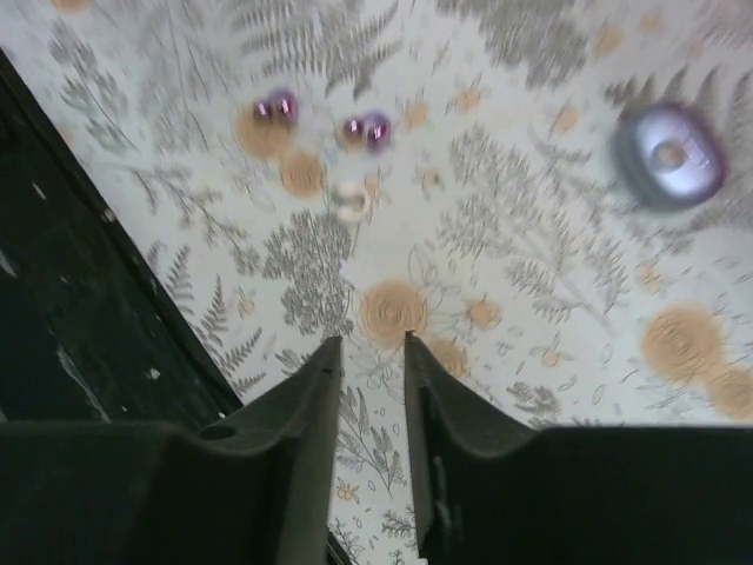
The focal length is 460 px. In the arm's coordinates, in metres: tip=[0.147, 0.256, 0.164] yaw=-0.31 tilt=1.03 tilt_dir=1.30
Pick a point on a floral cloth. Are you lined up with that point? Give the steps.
Floral cloth: at (584, 308)
Spot straight below the gripper: (391, 354)
Offset right in the picture ≈ 0.116 m
Offset up in the picture ≈ 0.027 m
Picture right, in the arm's axes = (cos(yaw), sin(yaw)) = (cos(-0.31), sin(-0.31)) = (0.952, -0.305)
Picture up, in the arm's axes = (-sin(yaw), cos(yaw)) = (0.305, 0.952)
Move = offset right × picture right + offset up × picture up = 0.116 × (0.952, -0.305) + 0.027 × (0.305, 0.952) = (0.119, -0.010) m
New position = tip + move = (0.147, 0.256) + (0.119, -0.010) = (0.266, 0.246) m
Distance to move = √(0.119² + (-0.010)²) = 0.119 m
Lined up (within 0.02 m)? 0.119 ≥ 0.02, so no
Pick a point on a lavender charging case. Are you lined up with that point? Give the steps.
Lavender charging case: at (667, 153)
Spot straight below the gripper: (391, 354)
Offset right in the picture ≈ 0.156 m
Offset up in the picture ≈ 0.110 m
Picture right, in the arm's axes = (cos(yaw), sin(yaw)) = (cos(-0.31), sin(-0.31)) = (0.952, -0.305)
Picture up, in the arm's axes = (-sin(yaw), cos(yaw)) = (0.305, 0.952)
Move = offset right × picture right + offset up × picture up = 0.156 × (0.952, -0.305) + 0.110 × (0.305, 0.952) = (0.182, 0.057) m
New position = tip + move = (0.147, 0.256) + (0.182, 0.057) = (0.329, 0.313) m
Distance to move = √(0.182² + 0.057²) = 0.191 m
Lined up (within 0.02 m)? 0.191 ≥ 0.02, so no
